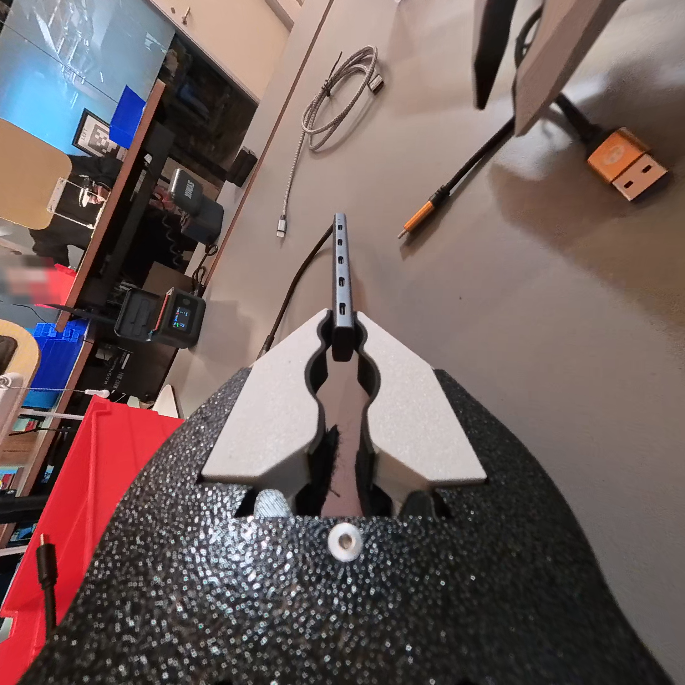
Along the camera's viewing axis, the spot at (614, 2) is 94 millimetres out.
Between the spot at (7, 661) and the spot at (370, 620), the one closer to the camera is the spot at (370, 620).
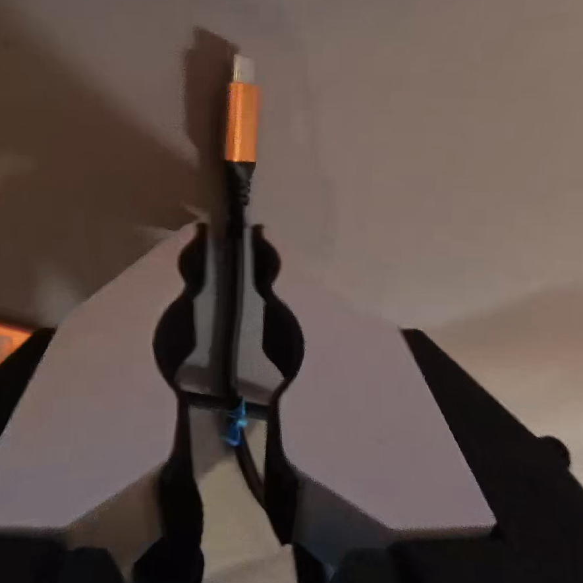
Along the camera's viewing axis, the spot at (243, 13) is 142 millimetres out.
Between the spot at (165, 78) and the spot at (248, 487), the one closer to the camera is the spot at (165, 78).
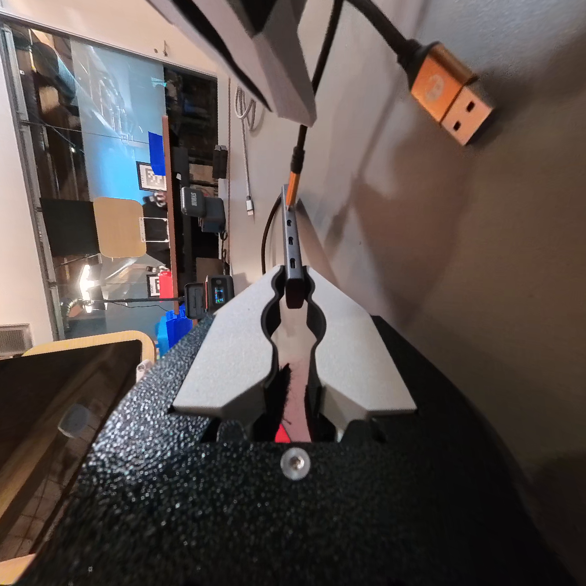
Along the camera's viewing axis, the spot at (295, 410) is 227 millimetres out.
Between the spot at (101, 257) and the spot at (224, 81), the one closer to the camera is the spot at (224, 81).
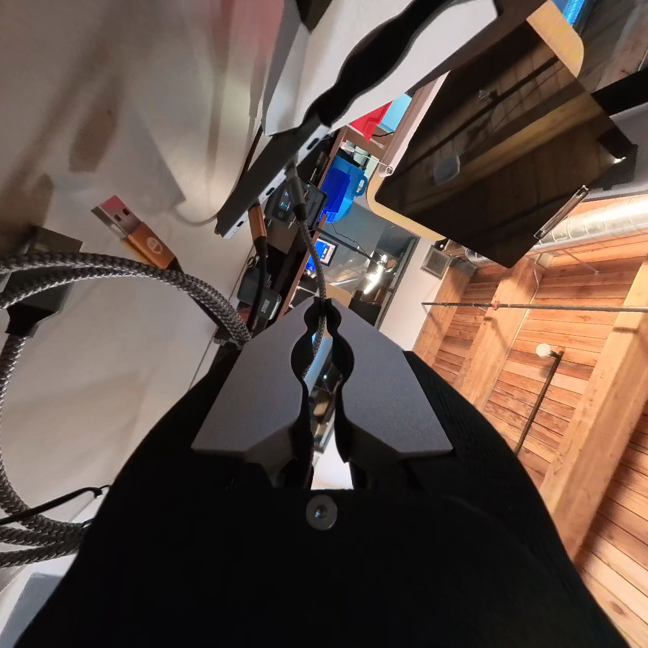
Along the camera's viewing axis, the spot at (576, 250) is 2847 millimetres out.
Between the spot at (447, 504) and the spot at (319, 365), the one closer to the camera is the spot at (447, 504).
